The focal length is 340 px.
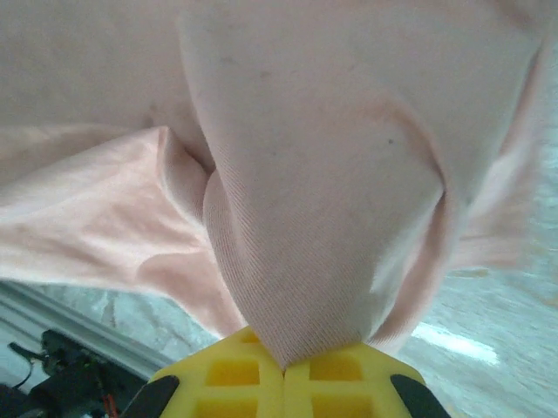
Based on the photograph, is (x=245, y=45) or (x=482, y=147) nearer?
(x=482, y=147)

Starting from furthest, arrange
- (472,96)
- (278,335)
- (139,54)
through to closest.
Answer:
(139,54) > (472,96) > (278,335)

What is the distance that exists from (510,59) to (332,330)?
0.742 ft

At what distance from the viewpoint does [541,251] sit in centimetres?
22.7

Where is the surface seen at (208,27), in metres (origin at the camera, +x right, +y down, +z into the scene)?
(-0.058, -0.149, 0.277)

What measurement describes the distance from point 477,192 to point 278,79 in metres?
0.16

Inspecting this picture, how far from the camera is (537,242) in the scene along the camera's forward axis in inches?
8.93

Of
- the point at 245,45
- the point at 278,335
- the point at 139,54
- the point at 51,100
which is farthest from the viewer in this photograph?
the point at 51,100

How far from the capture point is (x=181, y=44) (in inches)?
11.25

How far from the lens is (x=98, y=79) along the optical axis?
0.36 m

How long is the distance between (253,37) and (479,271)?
243mm

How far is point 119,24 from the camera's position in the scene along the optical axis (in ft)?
1.11

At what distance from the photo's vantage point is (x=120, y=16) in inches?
13.25

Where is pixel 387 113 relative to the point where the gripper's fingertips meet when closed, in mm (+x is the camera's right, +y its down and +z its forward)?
(67, -97, 123)

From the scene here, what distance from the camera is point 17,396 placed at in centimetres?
36.1

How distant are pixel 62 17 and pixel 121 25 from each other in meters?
0.09

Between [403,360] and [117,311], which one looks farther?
[117,311]

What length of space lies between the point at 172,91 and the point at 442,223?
257 mm

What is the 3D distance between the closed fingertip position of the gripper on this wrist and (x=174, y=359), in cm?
34.5

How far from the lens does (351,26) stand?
0.24 metres

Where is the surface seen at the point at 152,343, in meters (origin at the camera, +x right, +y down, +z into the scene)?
(-0.151, 0.158, 0.398)

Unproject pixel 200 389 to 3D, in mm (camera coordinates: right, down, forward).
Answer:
(-14, 32, 60)

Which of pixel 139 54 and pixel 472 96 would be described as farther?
pixel 139 54

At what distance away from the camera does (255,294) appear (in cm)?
8.6

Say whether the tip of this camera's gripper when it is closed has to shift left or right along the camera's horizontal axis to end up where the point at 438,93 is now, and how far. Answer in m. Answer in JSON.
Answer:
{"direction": "right", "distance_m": 0.101}

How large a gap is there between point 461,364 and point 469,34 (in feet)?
0.78

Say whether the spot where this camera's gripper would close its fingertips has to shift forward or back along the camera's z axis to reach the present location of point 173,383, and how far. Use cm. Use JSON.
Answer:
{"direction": "back", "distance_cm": 3.2}
